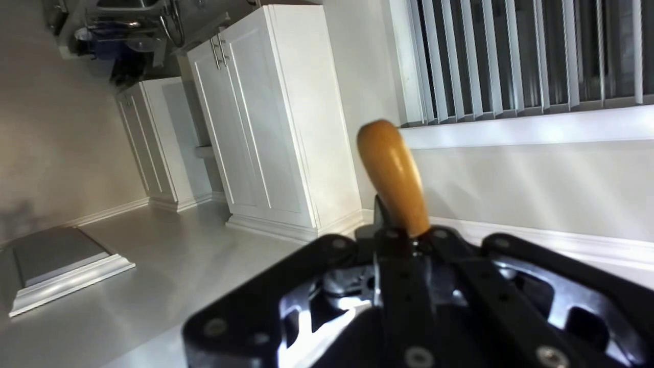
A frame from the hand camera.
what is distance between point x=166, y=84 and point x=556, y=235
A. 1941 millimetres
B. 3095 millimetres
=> B
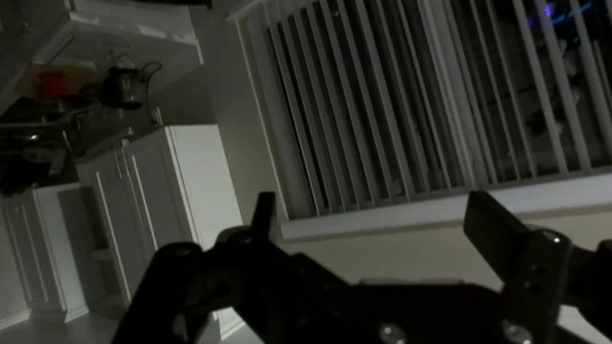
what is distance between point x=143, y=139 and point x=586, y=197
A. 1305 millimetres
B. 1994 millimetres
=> B
